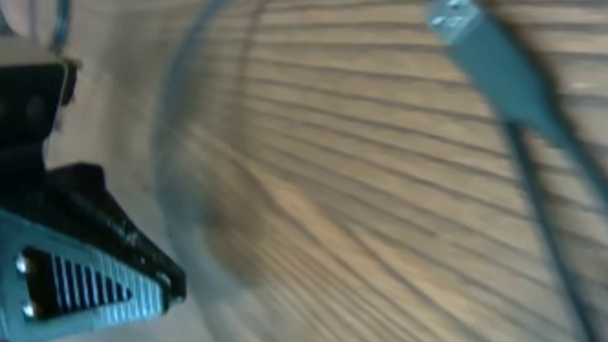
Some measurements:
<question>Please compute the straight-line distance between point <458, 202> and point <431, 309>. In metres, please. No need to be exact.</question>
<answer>0.04 metres</answer>
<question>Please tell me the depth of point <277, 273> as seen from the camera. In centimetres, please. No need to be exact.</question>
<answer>25 centimetres</answer>
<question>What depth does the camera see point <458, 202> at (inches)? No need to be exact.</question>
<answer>7 inches</answer>
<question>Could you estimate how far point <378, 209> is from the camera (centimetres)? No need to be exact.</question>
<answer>20 centimetres</answer>
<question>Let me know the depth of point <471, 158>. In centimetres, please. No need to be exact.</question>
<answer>16 centimetres</answer>
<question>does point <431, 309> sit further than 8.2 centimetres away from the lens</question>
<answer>yes</answer>
